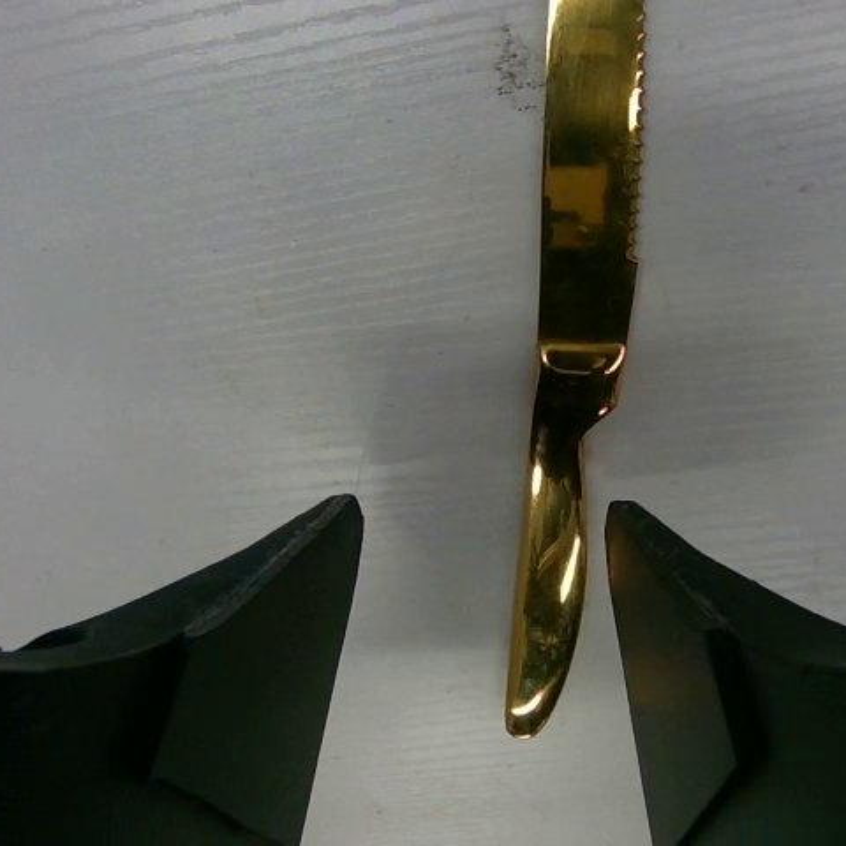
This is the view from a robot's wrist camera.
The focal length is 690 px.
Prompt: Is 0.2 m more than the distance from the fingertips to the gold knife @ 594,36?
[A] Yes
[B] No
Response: A

